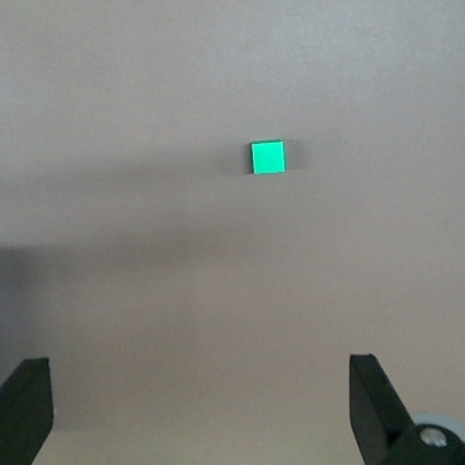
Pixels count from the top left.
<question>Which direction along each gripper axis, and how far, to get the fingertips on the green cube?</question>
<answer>Right: 54 mm; up: 37 mm; forward: 434 mm</answer>
